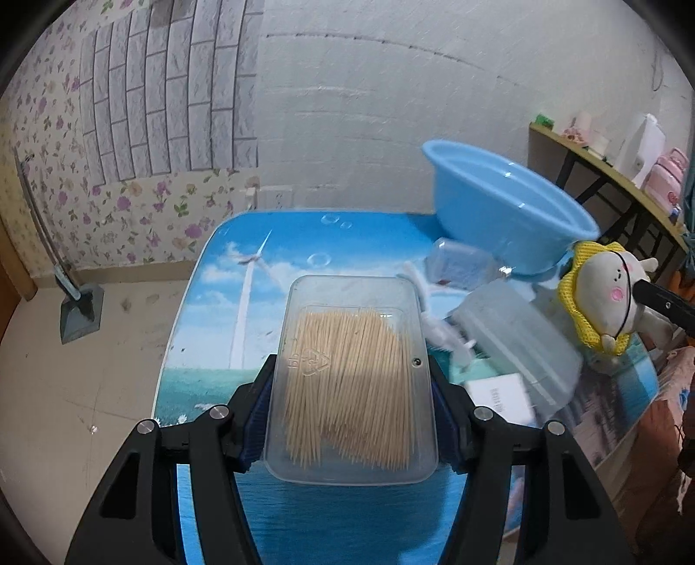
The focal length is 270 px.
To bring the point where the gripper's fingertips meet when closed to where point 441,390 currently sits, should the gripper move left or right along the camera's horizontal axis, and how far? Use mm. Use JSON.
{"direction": "right", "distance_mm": 34}

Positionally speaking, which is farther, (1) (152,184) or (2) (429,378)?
(1) (152,184)

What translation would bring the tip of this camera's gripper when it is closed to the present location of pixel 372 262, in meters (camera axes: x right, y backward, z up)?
(0.022, -0.126, 0.062)

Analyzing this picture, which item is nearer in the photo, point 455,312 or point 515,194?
point 455,312

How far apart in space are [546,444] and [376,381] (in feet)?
0.219

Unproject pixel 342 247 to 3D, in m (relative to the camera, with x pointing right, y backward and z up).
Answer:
(-0.006, -0.270, 0.044)

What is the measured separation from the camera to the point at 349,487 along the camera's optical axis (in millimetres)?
116

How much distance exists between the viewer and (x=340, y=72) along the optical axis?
52.5 centimetres

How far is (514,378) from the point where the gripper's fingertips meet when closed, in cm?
11.2

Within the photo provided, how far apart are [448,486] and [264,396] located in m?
0.121

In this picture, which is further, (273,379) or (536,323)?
(536,323)

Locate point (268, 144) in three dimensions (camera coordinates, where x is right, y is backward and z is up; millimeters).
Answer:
(-227, -648, 414)

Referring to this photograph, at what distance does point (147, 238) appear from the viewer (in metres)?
0.776

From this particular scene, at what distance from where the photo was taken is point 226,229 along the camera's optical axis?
0.911 feet

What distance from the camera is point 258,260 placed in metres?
0.243

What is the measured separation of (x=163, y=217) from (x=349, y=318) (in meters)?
0.937

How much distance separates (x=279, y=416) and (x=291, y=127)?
0.742m

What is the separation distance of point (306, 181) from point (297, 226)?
1.757 ft

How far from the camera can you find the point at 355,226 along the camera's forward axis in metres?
0.303

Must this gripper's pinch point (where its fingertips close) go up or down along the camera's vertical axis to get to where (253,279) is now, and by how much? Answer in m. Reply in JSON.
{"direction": "up", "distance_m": 0.045}

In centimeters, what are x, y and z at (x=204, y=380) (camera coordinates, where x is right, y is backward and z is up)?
(-9.6, -15.1, -6.0)

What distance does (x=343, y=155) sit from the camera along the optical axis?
0.710 meters

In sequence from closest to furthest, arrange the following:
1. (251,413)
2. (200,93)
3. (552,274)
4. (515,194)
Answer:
1. (251,413)
2. (552,274)
3. (515,194)
4. (200,93)

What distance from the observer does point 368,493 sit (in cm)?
11.4

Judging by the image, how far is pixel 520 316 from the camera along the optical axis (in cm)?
17.3

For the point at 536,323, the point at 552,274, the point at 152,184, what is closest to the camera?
the point at 536,323

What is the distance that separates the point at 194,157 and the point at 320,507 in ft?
2.796
